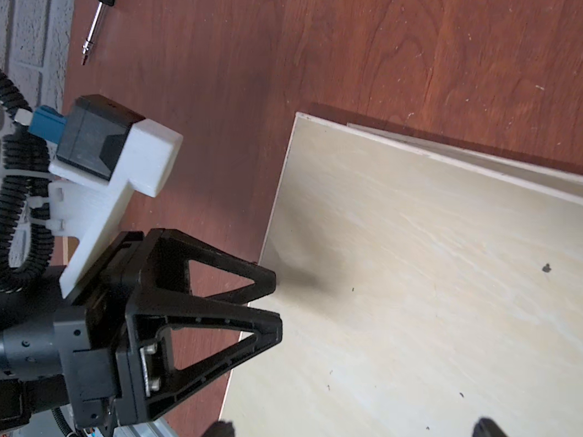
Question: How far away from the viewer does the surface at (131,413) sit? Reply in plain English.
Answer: Relative to the camera, the surface at (131,413) sits at a depth of 20 centimeters.

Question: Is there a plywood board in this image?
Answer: Yep

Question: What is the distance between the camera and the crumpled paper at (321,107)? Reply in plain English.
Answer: No crumpled paper in view, so I can't say.

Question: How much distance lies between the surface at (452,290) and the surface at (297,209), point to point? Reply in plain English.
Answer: distance from the surface at (452,290) to the surface at (297,209) is roughly 13 centimeters

